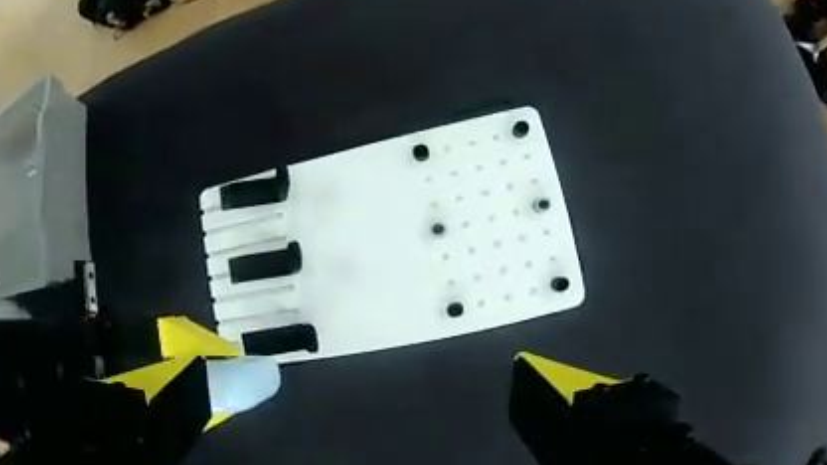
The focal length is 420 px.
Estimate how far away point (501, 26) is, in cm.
33.2
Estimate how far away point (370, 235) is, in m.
0.322
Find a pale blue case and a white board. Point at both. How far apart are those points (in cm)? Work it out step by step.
Pale blue case: pixel (243, 384), depth ~ 16.4 cm
White board: pixel (398, 239), depth ~ 31.8 cm
Gap across the image ~ 9.2 cm
Depth gap = 31.8 - 16.4 = 15.4 cm
Straight-line distance = sqrt(gap across the image**2 + depth gap**2) = sqrt(9.2**2 + 15.4**2) = 17.9 cm
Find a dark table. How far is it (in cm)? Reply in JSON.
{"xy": [676, 150], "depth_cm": 28.6}
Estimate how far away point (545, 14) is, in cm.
32.6
